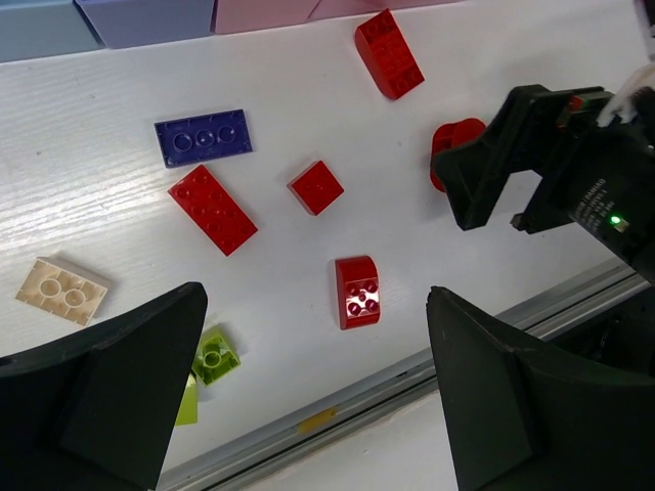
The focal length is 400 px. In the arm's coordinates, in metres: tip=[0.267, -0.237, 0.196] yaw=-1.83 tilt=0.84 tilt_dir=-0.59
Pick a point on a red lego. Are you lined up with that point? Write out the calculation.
Red lego: pixel (199, 193)
Going straight down, the gripper lands at: (242, 248)
Offset right in the picture ≈ -0.033 m
Offset up in the picture ≈ 0.042 m
Picture right, in the arm's axes = (cos(yaw), sin(yaw)) = (cos(-1.83), sin(-1.83)) = (-0.256, -0.967)
Picture up, in the arm's axes = (-sin(yaw), cos(yaw)) = (0.967, -0.256)
Move = offset right × picture right + offset up × picture up = -0.033 × (-0.256, -0.967) + 0.042 × (0.967, -0.256) = (0.049, 0.021) m
Target = tip + move = (0.267, -0.237) + (0.049, 0.021) = (0.316, -0.216) m
Distance to move = √(0.049² + 0.021²) = 0.053 m
Lined up (within 0.02 m)? 0.053 ≥ 0.02, so no
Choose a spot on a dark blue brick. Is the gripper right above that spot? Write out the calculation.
Dark blue brick: pixel (210, 137)
Going straight down, the gripper lands at: (242, 248)
Offset right in the picture ≈ -0.024 m
Offset up in the picture ≈ 0.084 m
Picture right, in the arm's axes = (cos(yaw), sin(yaw)) = (cos(-1.83), sin(-1.83)) = (-0.256, -0.967)
Picture up, in the arm's axes = (-sin(yaw), cos(yaw)) = (0.967, -0.256)
Move = offset right × picture right + offset up × picture up = -0.024 × (-0.256, -0.967) + 0.084 × (0.967, -0.256) = (0.087, 0.002) m
Target = tip + move = (0.267, -0.237) + (0.087, 0.002) = (0.354, -0.235) m
Distance to move = √(0.087² + 0.002²) = 0.087 m
Lined up (within 0.02 m)? 0.087 ≥ 0.02, so no
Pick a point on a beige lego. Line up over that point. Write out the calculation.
Beige lego: pixel (57, 286)
Going straight down, the gripper lands at: (242, 248)
Offset right in the picture ≈ -0.126 m
Offset up in the picture ≈ -0.021 m
Picture right, in the arm's axes = (cos(yaw), sin(yaw)) = (cos(-1.83), sin(-1.83)) = (-0.256, -0.967)
Picture up, in the arm's axes = (-sin(yaw), cos(yaw)) = (0.967, -0.256)
Move = offset right × picture right + offset up × picture up = -0.126 × (-0.256, -0.967) + (-0.021) × (0.967, -0.256) = (0.012, 0.127) m
Target = tip + move = (0.267, -0.237) + (0.012, 0.127) = (0.279, -0.110) m
Distance to move = √(0.012² + 0.127²) = 0.128 m
Already lined up (within 0.02 m)? 0.128 ≥ 0.02, so no
